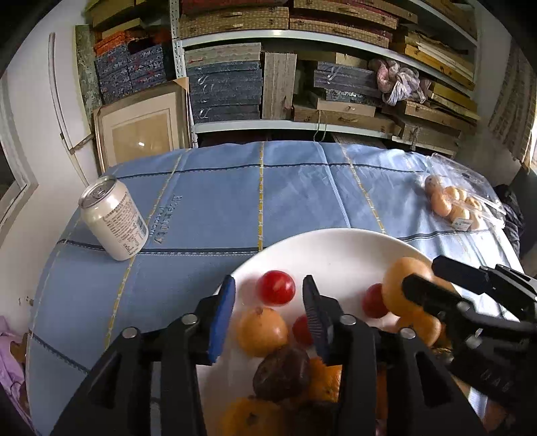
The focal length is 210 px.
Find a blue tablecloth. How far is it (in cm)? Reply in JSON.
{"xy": [295, 198], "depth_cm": 27.9}
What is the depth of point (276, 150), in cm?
36.3
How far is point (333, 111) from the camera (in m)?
0.94
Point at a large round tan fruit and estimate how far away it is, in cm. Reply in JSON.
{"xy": [397, 284], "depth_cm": 12.6}
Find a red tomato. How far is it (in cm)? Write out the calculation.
Position in the image: (276, 287)
Endpoints: (256, 288), (295, 288)
Size in pixels = 295 - 256 = 39 px
True size ≈ 3.0 cm
Depth = focal length × true size / size in pixels = 210 × 3.0 / 39 = 16.2 cm
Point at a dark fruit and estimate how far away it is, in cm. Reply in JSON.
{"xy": [282, 372], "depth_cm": 9.6}
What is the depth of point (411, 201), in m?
0.28
